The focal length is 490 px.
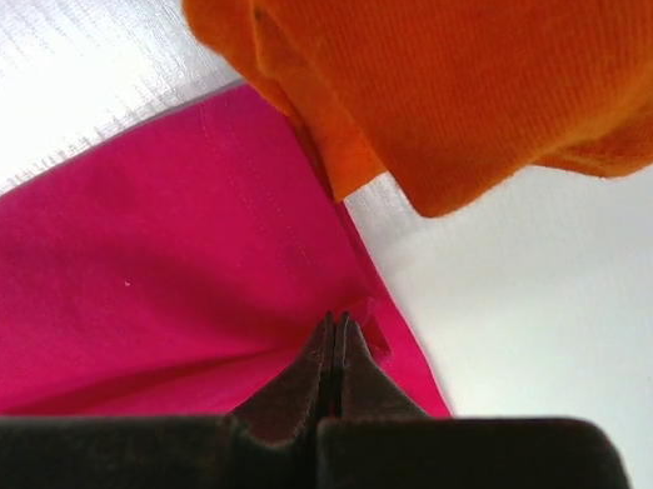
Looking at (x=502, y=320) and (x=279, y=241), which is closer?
(x=279, y=241)

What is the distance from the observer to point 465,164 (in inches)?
2.20

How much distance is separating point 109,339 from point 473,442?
0.525ft

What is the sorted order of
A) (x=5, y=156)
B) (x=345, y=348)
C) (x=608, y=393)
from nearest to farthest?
(x=345, y=348) → (x=5, y=156) → (x=608, y=393)

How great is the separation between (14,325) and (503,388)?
0.188 metres

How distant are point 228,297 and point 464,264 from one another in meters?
0.084

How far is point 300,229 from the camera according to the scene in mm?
159

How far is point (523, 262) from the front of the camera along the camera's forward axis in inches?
7.03

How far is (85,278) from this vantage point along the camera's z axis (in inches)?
6.25

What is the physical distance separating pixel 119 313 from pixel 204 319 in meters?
0.027

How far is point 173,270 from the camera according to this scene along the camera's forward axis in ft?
0.525

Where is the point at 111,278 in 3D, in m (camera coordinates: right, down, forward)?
(-0.068, 0.011, 0.159)

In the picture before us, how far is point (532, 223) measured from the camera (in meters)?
0.172

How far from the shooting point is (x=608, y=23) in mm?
41

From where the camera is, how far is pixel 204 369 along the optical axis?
176mm

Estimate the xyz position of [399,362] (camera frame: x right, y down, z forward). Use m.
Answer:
(0.029, 0.046, 0.189)

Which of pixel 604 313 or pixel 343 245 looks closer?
pixel 343 245

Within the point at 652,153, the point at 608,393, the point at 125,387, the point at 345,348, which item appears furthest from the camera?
the point at 608,393

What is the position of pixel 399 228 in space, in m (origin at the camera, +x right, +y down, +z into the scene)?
(0.025, -0.005, 0.168)

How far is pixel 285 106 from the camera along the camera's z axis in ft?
0.422

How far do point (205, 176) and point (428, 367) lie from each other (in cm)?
11.1

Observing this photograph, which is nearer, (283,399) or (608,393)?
(283,399)

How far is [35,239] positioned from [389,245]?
0.111 m
